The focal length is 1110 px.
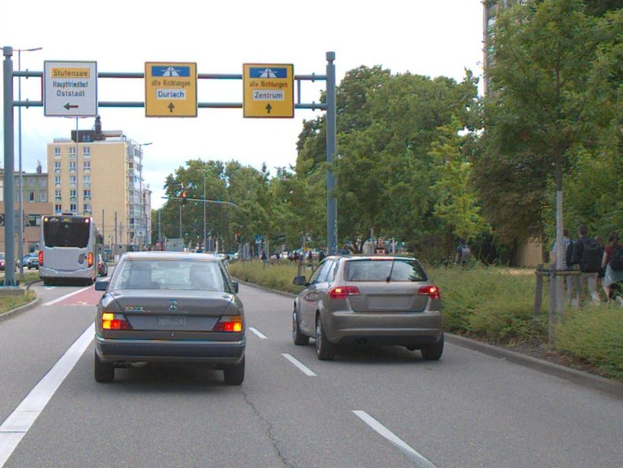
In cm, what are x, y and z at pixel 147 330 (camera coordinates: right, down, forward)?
(-165, 93, 1106)

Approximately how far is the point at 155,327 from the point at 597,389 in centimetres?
498

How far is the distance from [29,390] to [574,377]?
647 centimetres

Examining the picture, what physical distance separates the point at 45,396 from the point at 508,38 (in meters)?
8.47

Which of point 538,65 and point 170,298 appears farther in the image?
point 538,65

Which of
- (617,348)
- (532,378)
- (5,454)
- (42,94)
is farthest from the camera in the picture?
(42,94)

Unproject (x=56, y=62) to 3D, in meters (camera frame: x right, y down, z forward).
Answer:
(-8.27, -5.33, 35.49)

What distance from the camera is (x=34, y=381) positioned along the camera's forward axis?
12.1 m

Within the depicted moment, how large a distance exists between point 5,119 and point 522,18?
22.5 meters

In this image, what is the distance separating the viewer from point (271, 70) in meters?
37.0

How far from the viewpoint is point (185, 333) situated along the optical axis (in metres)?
11.1

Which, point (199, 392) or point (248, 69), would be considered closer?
point (199, 392)

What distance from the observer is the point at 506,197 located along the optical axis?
50550 millimetres

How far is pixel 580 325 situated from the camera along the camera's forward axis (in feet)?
45.8

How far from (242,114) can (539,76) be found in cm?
2122

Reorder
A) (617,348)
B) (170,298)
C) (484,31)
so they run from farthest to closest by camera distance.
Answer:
(484,31)
(617,348)
(170,298)

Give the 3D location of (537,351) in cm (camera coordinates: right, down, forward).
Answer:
(317, 158, 1588)

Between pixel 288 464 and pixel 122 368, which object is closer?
pixel 288 464

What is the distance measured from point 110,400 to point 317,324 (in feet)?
19.4

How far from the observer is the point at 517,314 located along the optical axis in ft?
57.4

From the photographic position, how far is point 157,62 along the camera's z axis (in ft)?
119

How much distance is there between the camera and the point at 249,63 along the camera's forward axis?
37.0m

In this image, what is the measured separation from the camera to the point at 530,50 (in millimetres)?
17055
